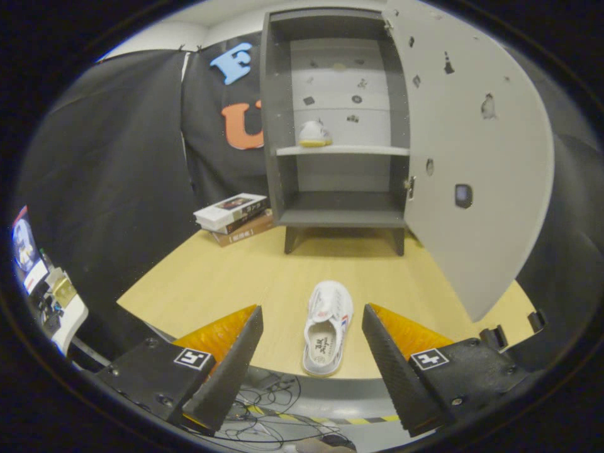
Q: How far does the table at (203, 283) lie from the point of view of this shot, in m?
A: The table at (203, 283) sits about 0.470 m away.
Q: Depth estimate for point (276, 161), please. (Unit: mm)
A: Around 523 mm.
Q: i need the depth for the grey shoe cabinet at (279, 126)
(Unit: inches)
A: 19.7 in, roughly.
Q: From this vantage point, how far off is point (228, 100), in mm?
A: Looks like 812 mm.
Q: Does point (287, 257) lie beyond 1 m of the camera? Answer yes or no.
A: No
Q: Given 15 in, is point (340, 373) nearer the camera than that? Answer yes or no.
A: Yes
